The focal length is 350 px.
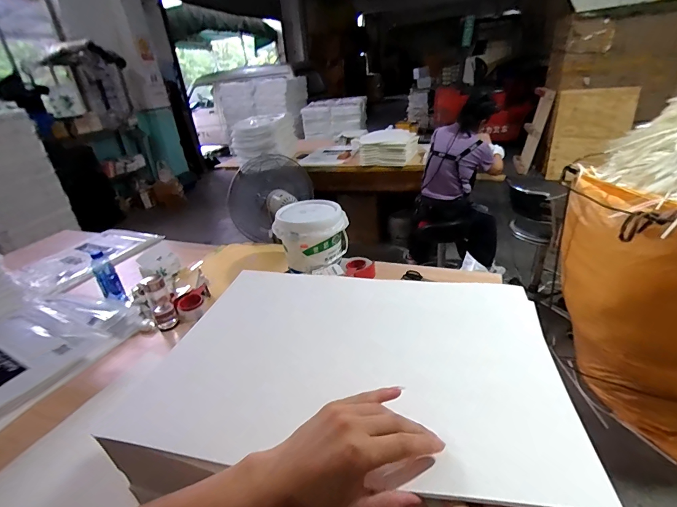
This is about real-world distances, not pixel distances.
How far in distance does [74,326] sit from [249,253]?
2.152 ft

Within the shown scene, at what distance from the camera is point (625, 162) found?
57.42 inches

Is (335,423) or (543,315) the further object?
(543,315)

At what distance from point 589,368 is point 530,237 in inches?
27.63

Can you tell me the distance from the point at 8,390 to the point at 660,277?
199.6cm

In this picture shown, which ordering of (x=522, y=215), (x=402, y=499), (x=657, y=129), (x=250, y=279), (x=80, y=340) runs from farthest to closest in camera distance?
(x=522, y=215), (x=657, y=129), (x=80, y=340), (x=250, y=279), (x=402, y=499)

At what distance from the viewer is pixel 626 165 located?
1.444 metres

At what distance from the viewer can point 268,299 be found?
78.0 centimetres

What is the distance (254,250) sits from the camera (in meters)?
1.581

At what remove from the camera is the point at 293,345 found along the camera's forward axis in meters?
0.850

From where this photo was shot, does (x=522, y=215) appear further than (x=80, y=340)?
Yes

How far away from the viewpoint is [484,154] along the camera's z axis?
2.100 m

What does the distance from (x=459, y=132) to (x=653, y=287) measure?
4.098ft

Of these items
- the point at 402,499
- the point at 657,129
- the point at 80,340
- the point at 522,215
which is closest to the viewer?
the point at 402,499

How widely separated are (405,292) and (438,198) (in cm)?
165.5

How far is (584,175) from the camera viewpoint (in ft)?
4.906

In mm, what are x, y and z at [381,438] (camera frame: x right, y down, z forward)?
(38, 165, 313)

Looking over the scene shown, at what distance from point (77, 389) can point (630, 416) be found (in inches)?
84.03

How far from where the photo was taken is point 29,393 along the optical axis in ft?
2.979

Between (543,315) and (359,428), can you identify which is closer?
(359,428)

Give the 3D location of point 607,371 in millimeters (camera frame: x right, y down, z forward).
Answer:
(1196, 524, 1565)

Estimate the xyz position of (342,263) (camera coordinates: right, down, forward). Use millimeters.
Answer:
(16, 41, 1408)

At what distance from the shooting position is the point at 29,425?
93.3 cm
